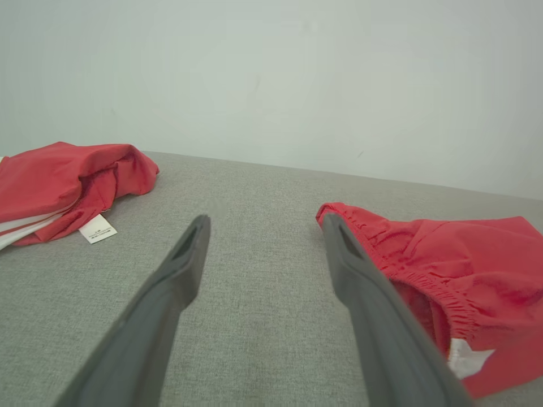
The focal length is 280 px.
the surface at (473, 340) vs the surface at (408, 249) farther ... the surface at (408, 249)
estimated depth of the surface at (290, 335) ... 21.0 centimetres
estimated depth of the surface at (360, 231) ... 26.9 centimetres
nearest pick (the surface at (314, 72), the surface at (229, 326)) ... the surface at (229, 326)
